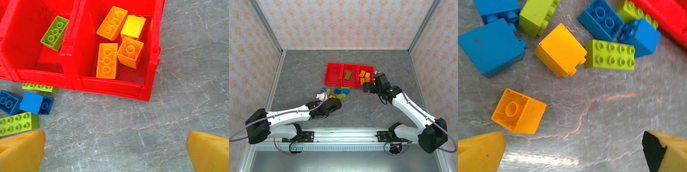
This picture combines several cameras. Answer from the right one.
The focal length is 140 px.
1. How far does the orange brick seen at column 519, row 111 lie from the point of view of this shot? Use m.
0.121 m
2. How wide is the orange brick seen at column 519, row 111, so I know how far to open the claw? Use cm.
4.2 cm
